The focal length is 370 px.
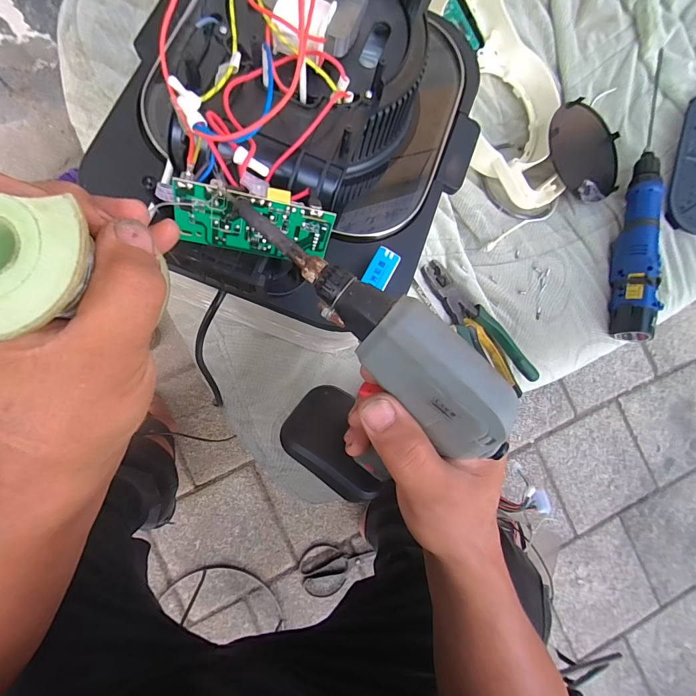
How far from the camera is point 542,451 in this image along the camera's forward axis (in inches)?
34.99

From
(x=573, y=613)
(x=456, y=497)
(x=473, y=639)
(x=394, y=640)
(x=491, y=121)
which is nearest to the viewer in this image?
(x=456, y=497)

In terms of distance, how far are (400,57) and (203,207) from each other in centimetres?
19.4

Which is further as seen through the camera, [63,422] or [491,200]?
[491,200]

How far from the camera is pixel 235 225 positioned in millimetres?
217

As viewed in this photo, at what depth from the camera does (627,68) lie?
0.543m

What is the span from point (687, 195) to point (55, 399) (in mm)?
749

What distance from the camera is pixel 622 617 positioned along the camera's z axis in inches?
35.26

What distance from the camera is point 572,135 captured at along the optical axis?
573mm

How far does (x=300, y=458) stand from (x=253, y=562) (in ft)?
2.186

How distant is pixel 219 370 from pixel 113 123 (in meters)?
0.245

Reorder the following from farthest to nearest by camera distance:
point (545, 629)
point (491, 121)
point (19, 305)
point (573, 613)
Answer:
point (573, 613) → point (491, 121) → point (545, 629) → point (19, 305)

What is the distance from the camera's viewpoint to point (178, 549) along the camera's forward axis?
0.792 metres

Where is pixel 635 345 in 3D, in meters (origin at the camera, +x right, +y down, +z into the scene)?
(0.696, -0.007, 0.896)

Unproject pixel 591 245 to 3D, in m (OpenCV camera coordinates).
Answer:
(0.348, -0.148, 0.531)

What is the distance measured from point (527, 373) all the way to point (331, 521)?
56.5cm

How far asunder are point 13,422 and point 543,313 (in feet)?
1.772

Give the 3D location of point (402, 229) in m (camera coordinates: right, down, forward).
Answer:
(0.047, -0.103, 0.320)

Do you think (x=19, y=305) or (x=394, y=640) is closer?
(x=19, y=305)

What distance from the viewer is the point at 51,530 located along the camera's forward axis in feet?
0.629

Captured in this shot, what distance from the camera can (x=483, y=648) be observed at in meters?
0.266

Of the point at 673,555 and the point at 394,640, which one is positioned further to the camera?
the point at 673,555

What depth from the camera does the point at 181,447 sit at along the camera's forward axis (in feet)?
2.665
